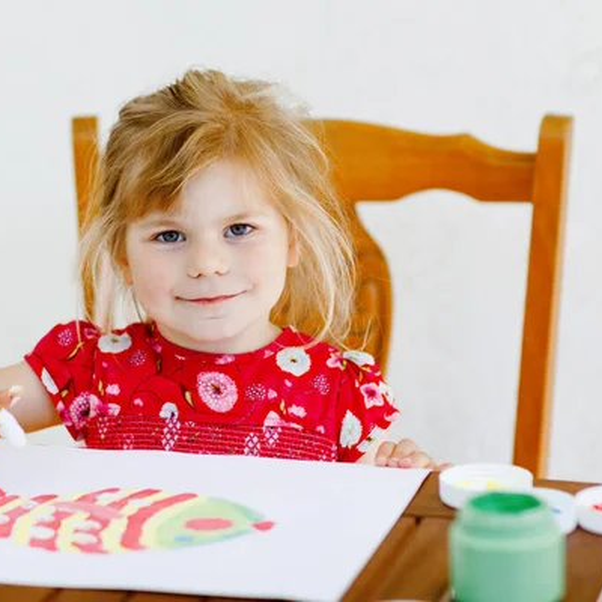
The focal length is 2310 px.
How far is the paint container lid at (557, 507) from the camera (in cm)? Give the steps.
Endpoints: (534, 487), (569, 534)
True size ≈ 3.2 cm
Size in pixels = √((569 − 534)² + (534 − 487)²) = 59 px
Distance = focal length × true size / size in pixels = 2310 × 3.2 / 59 = 125.3 cm
